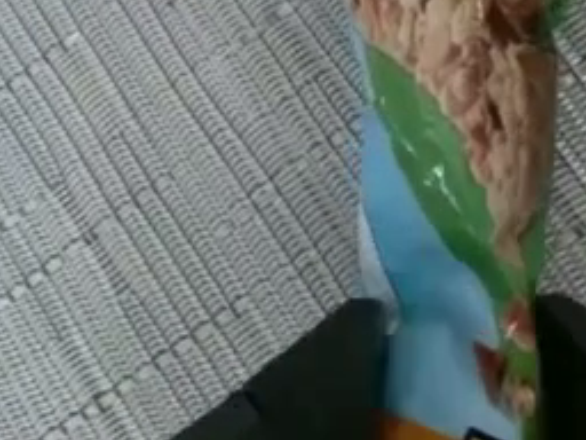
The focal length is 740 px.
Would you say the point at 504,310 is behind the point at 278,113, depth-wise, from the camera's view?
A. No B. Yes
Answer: A.
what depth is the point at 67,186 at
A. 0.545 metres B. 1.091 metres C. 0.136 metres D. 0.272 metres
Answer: C.
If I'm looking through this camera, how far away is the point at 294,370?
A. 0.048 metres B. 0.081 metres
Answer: B.
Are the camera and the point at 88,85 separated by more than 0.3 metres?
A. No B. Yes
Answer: A.
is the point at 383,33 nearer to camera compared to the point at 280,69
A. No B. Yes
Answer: B.
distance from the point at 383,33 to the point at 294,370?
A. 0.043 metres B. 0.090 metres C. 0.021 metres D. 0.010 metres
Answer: A.
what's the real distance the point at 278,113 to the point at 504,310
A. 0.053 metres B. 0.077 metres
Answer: A.
